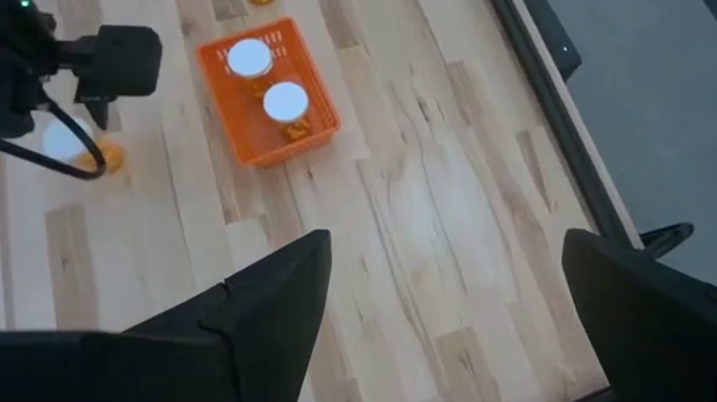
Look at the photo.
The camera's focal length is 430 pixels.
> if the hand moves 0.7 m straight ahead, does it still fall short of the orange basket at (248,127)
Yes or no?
No
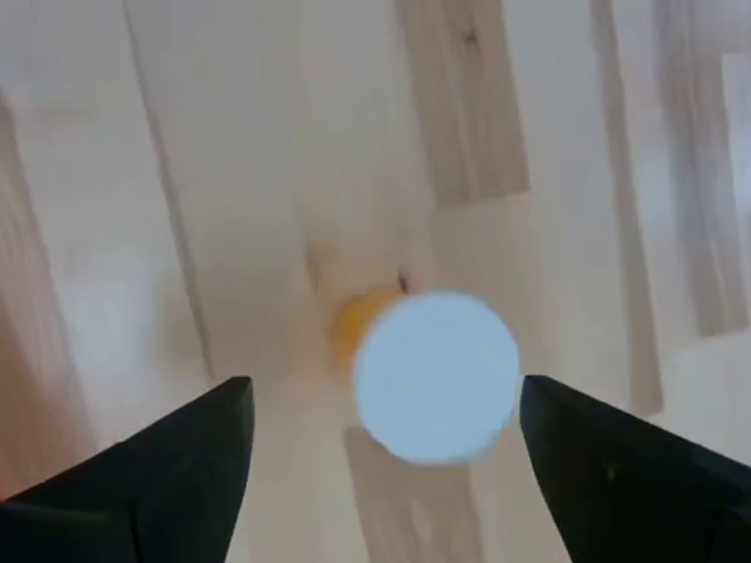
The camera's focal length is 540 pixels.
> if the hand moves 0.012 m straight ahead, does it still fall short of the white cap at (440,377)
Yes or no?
Yes
